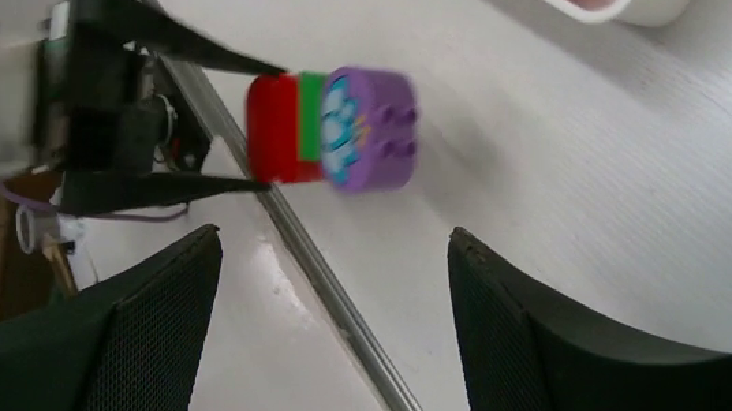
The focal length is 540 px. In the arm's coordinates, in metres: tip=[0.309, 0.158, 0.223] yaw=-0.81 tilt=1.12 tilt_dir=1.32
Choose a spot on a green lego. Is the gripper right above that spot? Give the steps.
Green lego: pixel (310, 82)
Where the gripper would land: (627, 205)
Error right in the image ~ -0.115 m
Error up in the image ~ 0.065 m
Image right, in the arm's axes = (cos(yaw), sin(yaw)) = (cos(-0.81), sin(-0.81)) = (0.689, -0.724)
Image up, in the arm's axes = (-sin(yaw), cos(yaw)) = (0.724, 0.689)
Move = error right * image right + error up * image up = -0.115 * (0.689, -0.724) + 0.065 * (0.724, 0.689) = (-0.032, 0.128) m
Target = tip + move = (0.309, 0.158) + (-0.032, 0.128) = (0.277, 0.286) m
Length of the move = sqrt((-0.032)**2 + 0.128**2) = 0.132 m
Lined up (within 0.02 m)? 0.132 >= 0.02, so no
